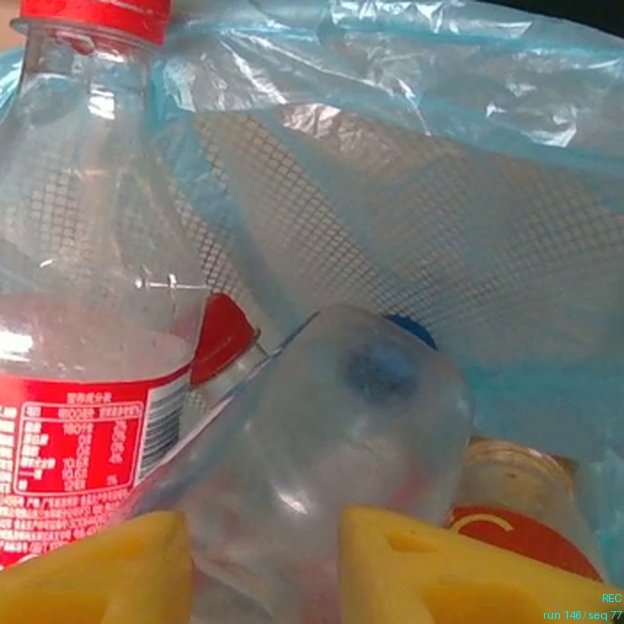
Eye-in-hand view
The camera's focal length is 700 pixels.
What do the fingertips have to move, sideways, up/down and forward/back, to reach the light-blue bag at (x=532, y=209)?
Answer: 5.8 centimeters to the right, 2.1 centimeters up and 7.2 centimeters forward.
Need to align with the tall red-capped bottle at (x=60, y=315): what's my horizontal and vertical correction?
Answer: 3.8 centimeters to the left and 0.7 centimeters up.
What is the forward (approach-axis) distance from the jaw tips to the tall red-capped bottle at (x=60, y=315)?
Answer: Around 5.1 centimeters.
